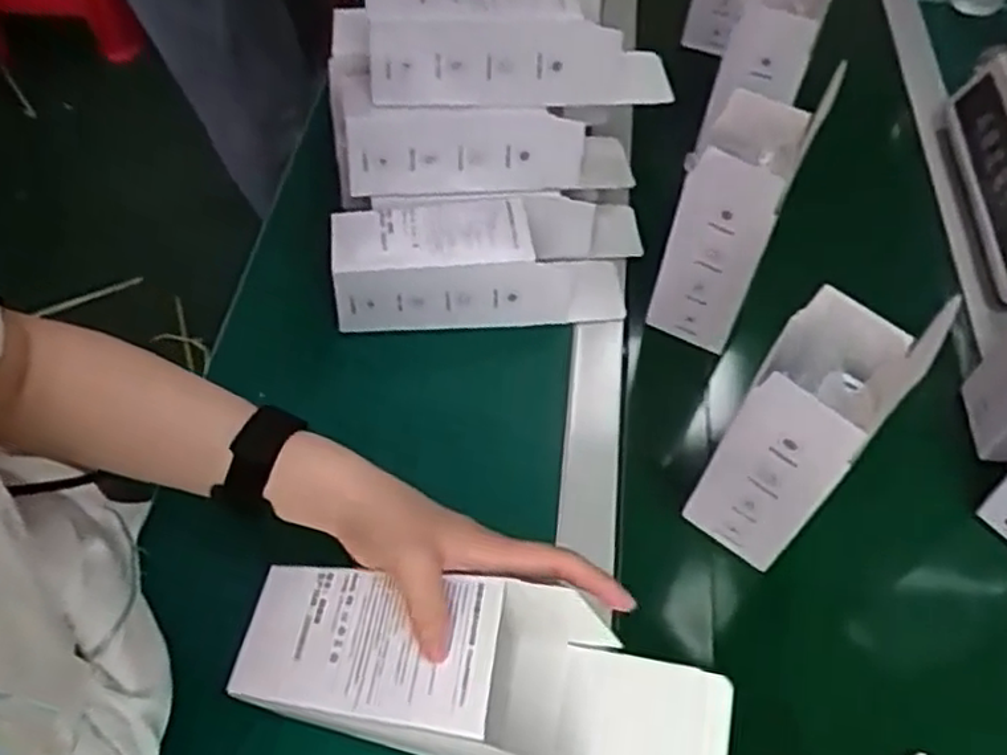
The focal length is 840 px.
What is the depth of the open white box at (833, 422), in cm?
53.6
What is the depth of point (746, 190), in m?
0.630
